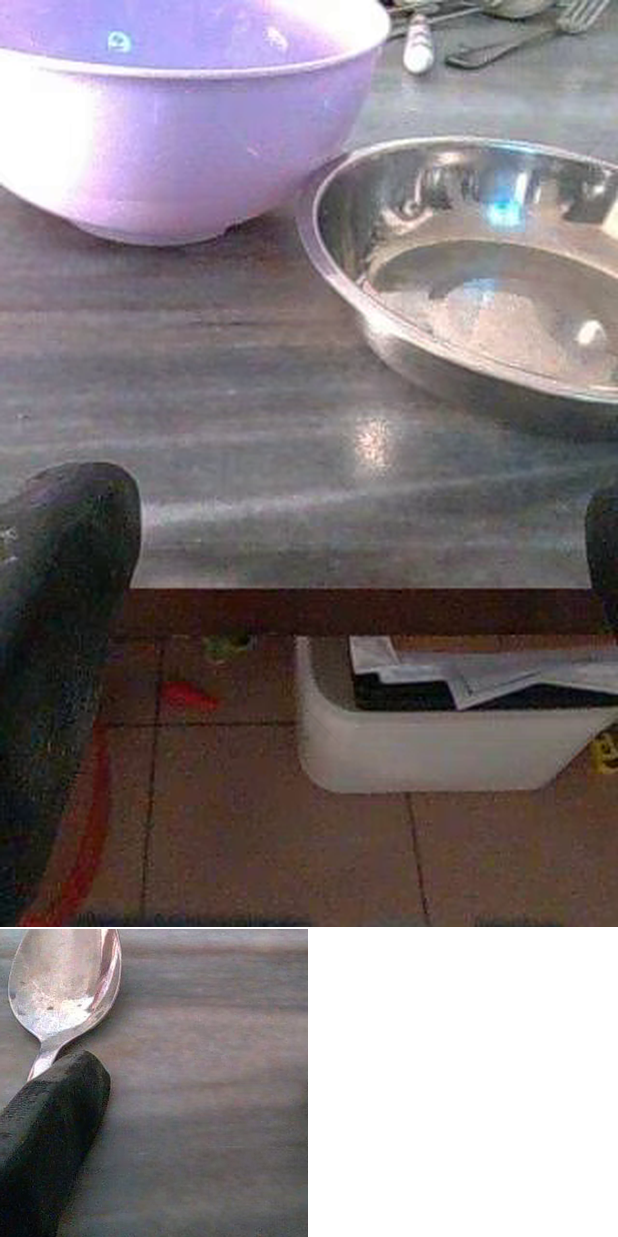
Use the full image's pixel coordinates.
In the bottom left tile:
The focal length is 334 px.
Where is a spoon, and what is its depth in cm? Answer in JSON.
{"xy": [65, 963], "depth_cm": 11.8}
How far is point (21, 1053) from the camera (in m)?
0.104
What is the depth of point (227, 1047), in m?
0.108
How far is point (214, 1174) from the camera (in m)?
0.083
